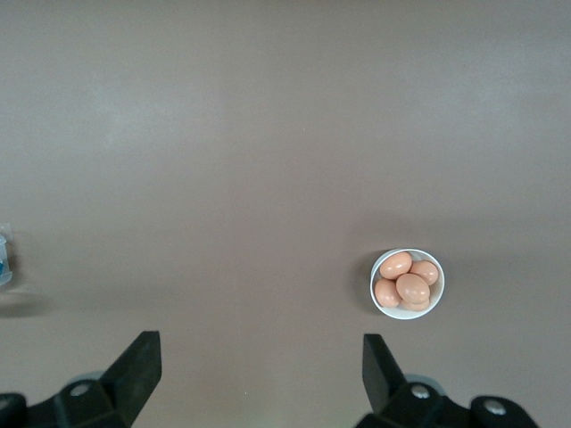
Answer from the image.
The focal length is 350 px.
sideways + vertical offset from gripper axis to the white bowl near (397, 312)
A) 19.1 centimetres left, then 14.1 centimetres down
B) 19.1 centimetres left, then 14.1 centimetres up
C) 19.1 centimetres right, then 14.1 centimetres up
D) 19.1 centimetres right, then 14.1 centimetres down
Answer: D
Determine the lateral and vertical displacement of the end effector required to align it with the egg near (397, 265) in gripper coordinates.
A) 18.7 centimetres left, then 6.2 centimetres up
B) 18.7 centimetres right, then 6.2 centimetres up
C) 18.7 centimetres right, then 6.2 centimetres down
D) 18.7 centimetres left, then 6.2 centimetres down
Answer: C
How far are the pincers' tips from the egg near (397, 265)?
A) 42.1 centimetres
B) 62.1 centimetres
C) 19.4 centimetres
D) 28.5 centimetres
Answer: A
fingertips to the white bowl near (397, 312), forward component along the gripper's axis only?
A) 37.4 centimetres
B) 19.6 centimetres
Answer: A
